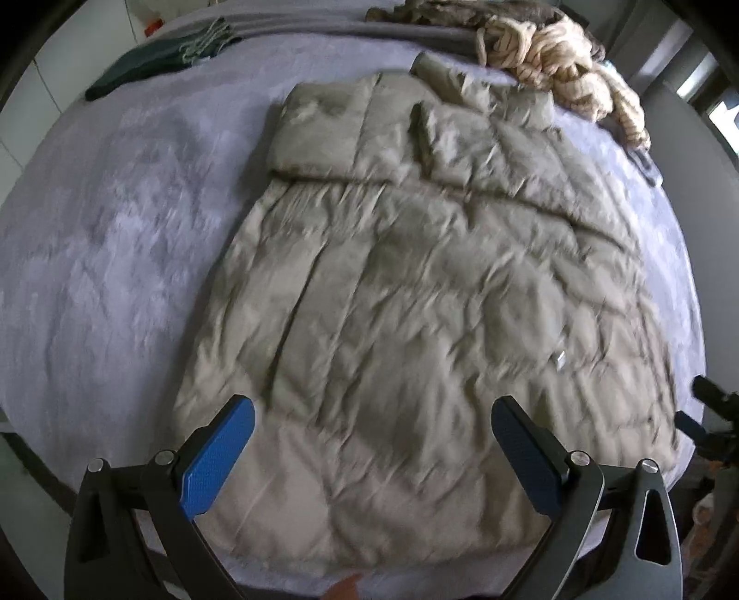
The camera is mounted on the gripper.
Q: What's the distance from my viewpoint to the spot at pixel (610,386)? Answer in inches. No need to be exact. Spell it out.
A: seven inches
Q: Give the pixel coordinates of a quilted coat.
A: (416,296)
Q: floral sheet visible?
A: no
